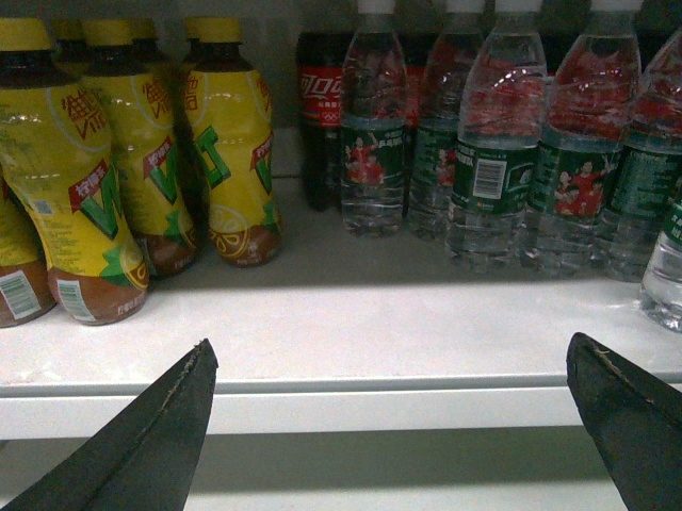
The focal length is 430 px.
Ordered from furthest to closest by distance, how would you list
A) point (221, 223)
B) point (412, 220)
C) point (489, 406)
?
point (412, 220)
point (221, 223)
point (489, 406)

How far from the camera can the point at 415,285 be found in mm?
378

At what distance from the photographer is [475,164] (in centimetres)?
34.4

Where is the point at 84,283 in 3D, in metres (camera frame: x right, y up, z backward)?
(-0.189, -0.012, -0.300)

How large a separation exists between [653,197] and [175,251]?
39.8cm

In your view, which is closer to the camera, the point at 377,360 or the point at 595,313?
the point at 377,360

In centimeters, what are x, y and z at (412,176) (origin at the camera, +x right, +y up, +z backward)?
(6.1, 9.1, -42.9)

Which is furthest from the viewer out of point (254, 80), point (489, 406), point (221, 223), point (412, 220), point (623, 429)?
point (412, 220)

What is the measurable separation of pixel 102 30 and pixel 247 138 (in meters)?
0.123

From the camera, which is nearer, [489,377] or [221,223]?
[489,377]

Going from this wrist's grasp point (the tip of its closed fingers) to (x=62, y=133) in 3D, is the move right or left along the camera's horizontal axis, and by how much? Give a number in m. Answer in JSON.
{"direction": "left", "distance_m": 0.183}

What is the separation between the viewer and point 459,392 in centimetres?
27.9

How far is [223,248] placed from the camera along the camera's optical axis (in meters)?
0.386

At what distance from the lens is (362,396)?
27.8cm

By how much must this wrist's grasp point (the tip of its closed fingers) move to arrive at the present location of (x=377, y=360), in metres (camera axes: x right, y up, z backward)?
(0.009, -0.043, -0.197)

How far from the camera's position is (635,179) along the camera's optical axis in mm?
339

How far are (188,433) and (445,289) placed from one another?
0.313m

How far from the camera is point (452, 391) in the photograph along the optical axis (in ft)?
0.916

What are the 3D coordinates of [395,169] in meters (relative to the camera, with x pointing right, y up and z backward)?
(0.042, 0.094, -0.415)

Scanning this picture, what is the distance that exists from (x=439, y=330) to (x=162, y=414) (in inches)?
10.65

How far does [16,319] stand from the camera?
31.9 centimetres

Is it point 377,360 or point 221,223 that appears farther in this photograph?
point 221,223

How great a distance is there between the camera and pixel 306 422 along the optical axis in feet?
0.928

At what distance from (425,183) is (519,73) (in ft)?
0.436

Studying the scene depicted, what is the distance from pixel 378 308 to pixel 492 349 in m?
0.094

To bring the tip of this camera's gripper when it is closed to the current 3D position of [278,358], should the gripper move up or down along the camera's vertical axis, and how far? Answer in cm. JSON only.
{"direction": "down", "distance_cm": 4.2}

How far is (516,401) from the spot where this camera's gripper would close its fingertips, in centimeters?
21.9
